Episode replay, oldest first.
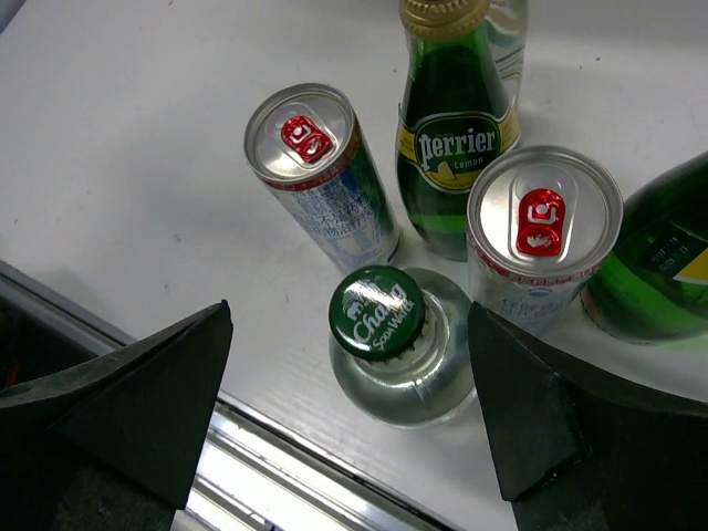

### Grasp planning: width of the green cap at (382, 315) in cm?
2.6

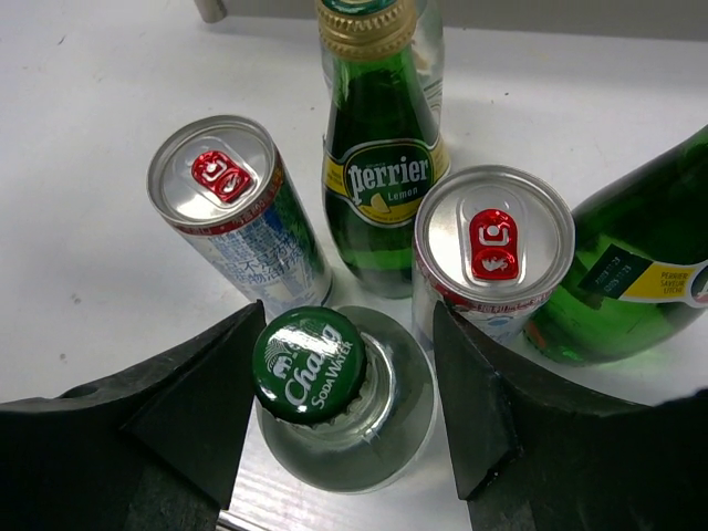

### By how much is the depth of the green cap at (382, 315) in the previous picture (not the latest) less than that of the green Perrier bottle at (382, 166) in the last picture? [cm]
4.9

